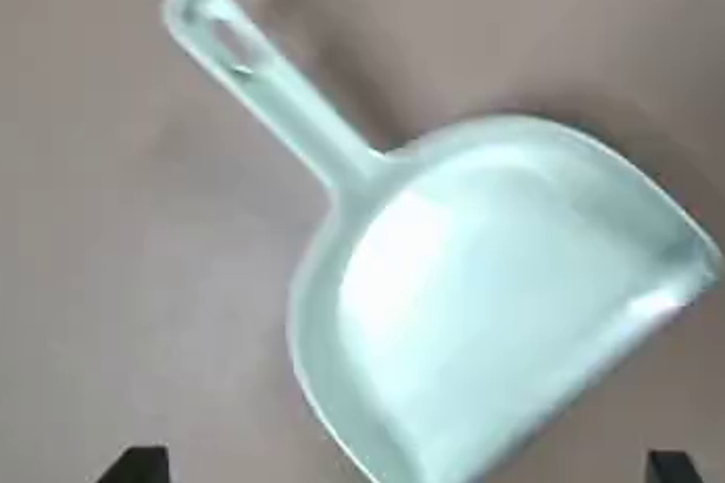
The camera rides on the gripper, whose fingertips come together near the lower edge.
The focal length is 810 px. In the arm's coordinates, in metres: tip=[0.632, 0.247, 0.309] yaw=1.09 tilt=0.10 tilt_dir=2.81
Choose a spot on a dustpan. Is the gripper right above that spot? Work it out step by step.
Dustpan: at (476, 296)
Spot straight below the gripper: (458, 273)
Offset right in the image ≈ 0.009 m
Offset up in the image ≈ -0.013 m
Image right, in the arm's axes = (cos(yaw), sin(yaw)) = (cos(1.09), sin(1.09)) = (0.462, 0.887)
Image up, in the arm's axes = (-sin(yaw), cos(yaw)) = (-0.887, 0.462)
Move = offset right × image right + offset up × image up = 0.009 × (0.462, 0.887) + (-0.013) × (-0.887, 0.462) = (0.016, 0.002) m
Goal = tip + move = (0.632, 0.247) + (0.016, 0.002) = (0.648, 0.249) m
Distance to move = √(0.016² + 0.002²) = 0.016 m
Lined up (within 0.02 m)? 0.016 < 0.02, so yes
